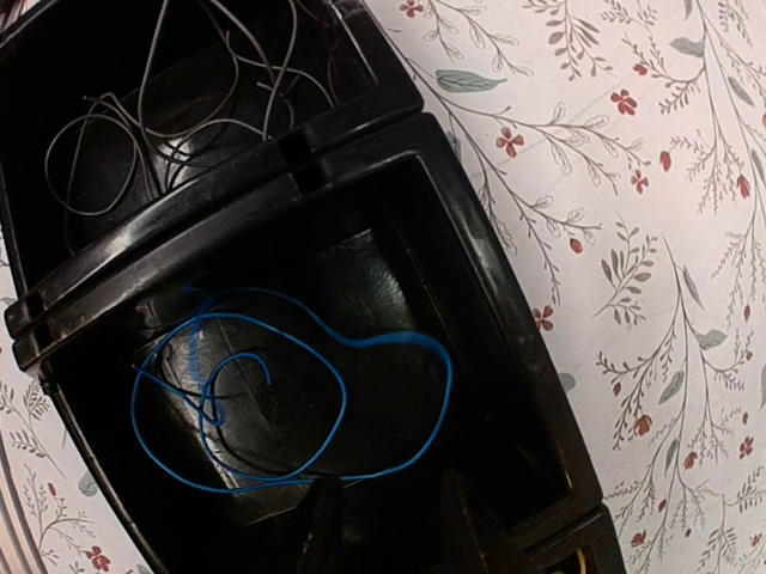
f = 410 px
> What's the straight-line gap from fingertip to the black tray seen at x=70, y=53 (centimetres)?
about 20.0 cm
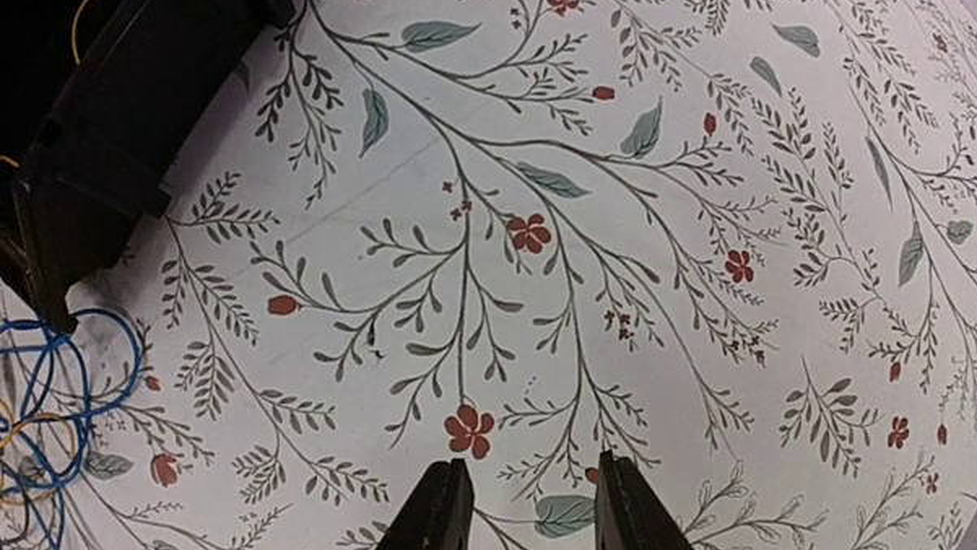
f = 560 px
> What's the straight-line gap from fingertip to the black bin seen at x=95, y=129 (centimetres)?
about 14.3 cm
